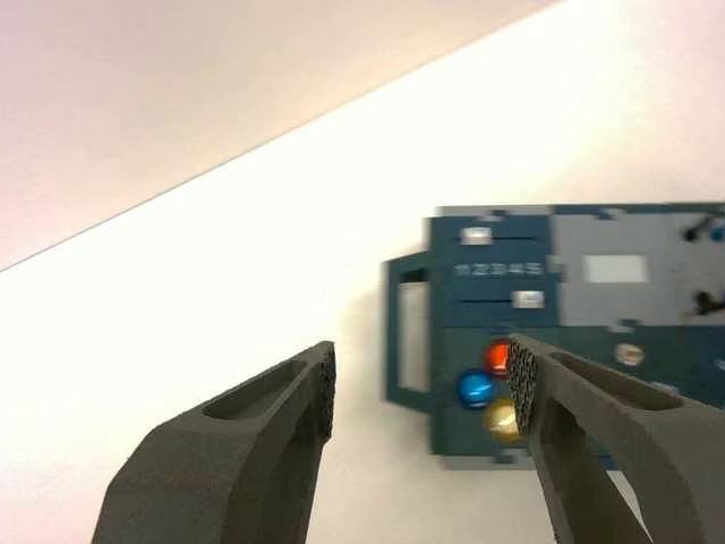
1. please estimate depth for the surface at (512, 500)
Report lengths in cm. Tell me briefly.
The depth is 42.9 cm.
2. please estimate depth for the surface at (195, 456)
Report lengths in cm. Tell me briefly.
The depth is 7.8 cm.
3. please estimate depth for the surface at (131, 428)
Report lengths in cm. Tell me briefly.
The depth is 48.7 cm.
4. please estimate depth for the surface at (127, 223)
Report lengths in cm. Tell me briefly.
The depth is 56.1 cm.
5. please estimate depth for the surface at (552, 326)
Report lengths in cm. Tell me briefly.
The depth is 38.8 cm.
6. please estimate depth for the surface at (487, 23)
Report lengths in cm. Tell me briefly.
The depth is 57.8 cm.
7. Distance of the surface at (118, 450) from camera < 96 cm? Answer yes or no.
Yes.
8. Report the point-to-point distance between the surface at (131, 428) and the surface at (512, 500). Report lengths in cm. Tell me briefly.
I'd say 36.6 cm.
